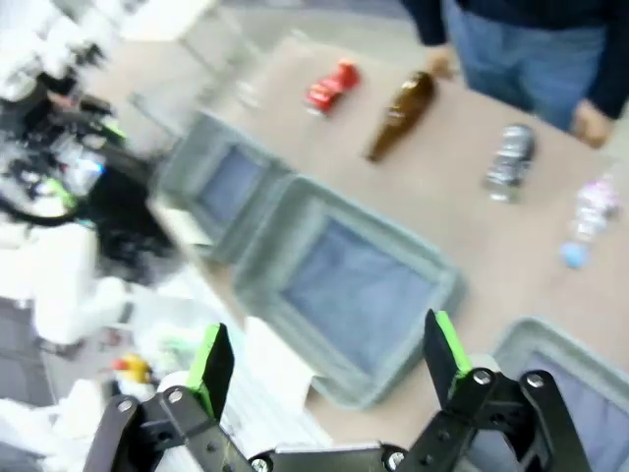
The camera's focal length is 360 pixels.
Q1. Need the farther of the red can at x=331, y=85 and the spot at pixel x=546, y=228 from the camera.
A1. The red can at x=331, y=85

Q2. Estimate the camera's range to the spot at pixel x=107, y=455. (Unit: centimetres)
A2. 7.4 cm

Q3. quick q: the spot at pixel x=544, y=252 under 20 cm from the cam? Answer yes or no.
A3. No

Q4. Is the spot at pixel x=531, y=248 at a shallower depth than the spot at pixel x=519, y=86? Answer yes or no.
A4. Yes

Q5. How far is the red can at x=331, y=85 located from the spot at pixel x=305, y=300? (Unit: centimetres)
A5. 42.2 cm

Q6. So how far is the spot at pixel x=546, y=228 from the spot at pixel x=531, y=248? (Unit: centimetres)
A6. 3.8 cm

